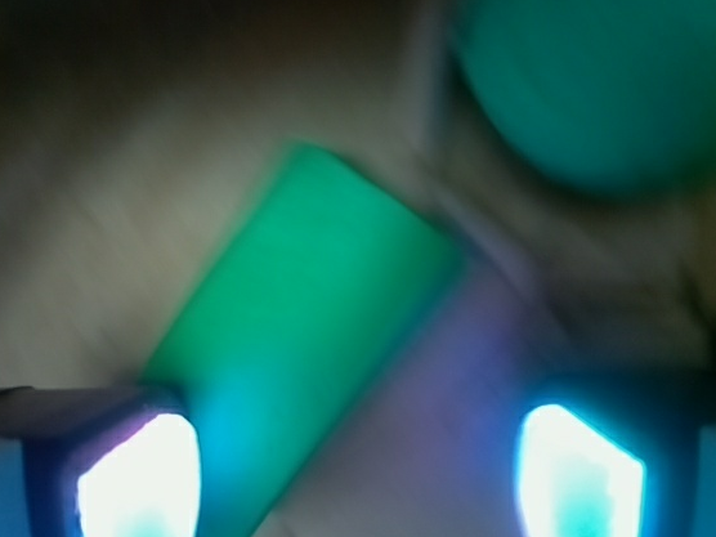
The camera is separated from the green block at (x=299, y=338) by 3 inches.
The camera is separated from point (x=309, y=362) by 3 inches.
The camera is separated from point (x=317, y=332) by 3 inches.
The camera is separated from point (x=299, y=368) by 3 inches.
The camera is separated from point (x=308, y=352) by 3 inches.
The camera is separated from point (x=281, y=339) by 3 inches.
